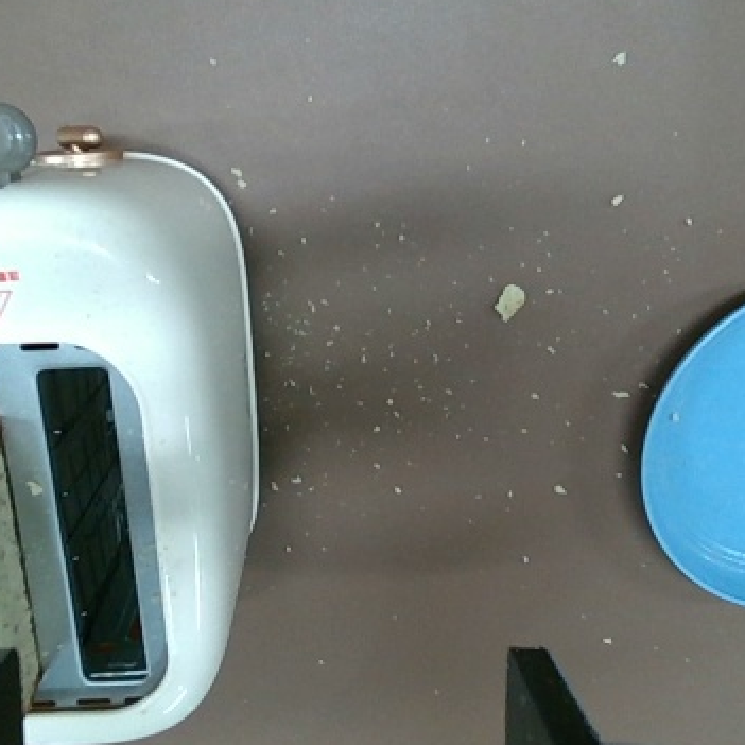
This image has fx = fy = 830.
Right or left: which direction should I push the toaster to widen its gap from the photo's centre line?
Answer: left
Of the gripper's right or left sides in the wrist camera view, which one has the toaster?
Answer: left
